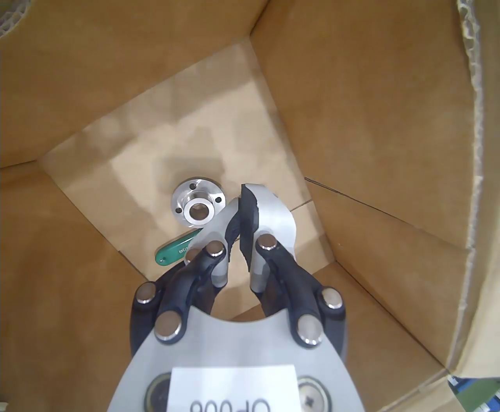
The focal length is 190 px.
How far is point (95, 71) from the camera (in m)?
0.094
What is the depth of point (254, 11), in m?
0.119
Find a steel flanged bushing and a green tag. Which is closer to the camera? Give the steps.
Steel flanged bushing: at (198, 199), depth ≈ 18.1 cm
Green tag: at (176, 249), depth ≈ 20.7 cm
Depths: 18.1 < 20.7
Answer: steel flanged bushing
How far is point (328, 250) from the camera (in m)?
0.259
